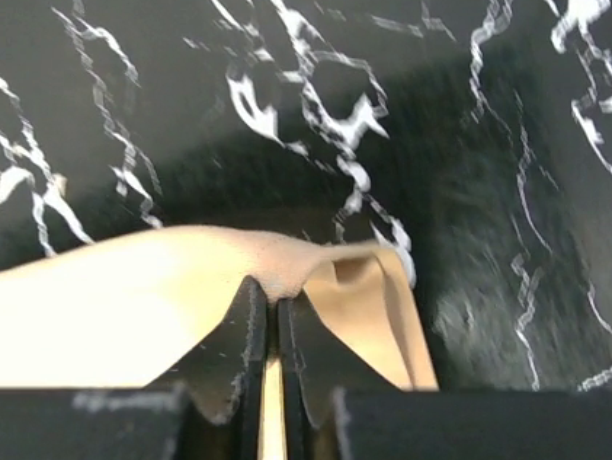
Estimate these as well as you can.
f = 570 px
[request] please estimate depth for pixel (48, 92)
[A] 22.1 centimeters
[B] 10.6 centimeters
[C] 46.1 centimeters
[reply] [A]
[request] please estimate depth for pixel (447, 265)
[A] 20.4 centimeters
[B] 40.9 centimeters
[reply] [A]
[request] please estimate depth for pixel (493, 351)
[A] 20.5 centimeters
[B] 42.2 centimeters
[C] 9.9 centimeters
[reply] [A]
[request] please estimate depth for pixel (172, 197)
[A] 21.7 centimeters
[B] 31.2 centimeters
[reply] [A]
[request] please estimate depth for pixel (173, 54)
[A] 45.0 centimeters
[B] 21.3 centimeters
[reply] [B]
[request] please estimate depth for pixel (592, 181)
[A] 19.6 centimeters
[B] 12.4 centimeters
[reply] [A]
